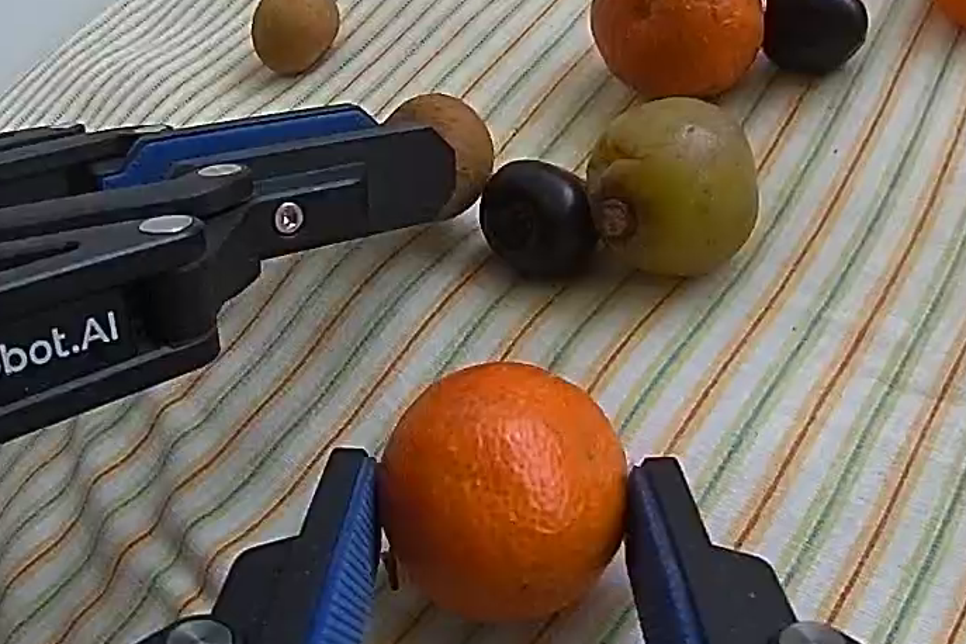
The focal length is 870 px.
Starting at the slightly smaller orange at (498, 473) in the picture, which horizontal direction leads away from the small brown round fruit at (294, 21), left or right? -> right
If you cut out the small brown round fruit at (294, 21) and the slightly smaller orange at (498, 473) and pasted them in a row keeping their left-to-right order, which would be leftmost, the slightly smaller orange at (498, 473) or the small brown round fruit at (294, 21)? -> the small brown round fruit
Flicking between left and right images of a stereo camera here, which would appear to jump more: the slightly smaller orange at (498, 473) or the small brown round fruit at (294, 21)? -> the slightly smaller orange
